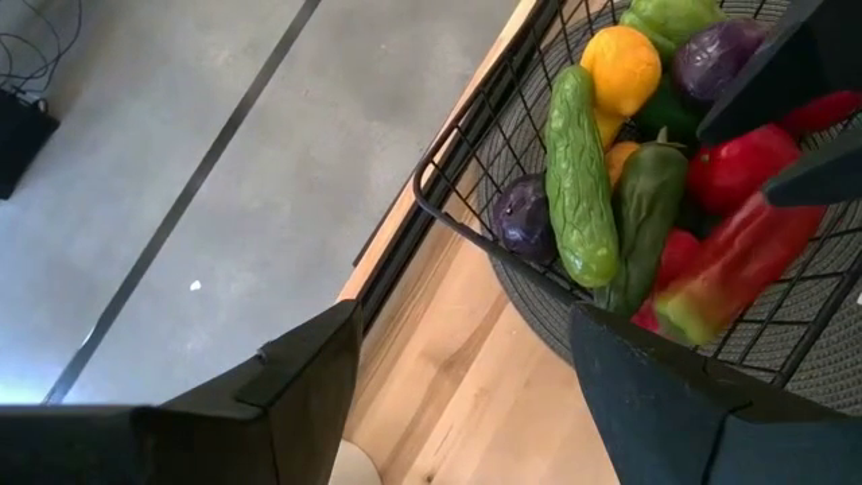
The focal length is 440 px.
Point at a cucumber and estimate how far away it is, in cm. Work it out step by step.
Pixel: (575, 179)
Opposite edges: (546, 182), (606, 173)
Size in pixels = √((606 - 546)² + (182 - 173)²) = 61 px
Physical size ≈ 3.8 cm
Distance = focal length · physical size / size in pixels = 440 · 3.8 / 61 = 27.4 cm
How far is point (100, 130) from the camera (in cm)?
184.6
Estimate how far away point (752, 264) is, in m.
0.241
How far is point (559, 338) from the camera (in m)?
0.343
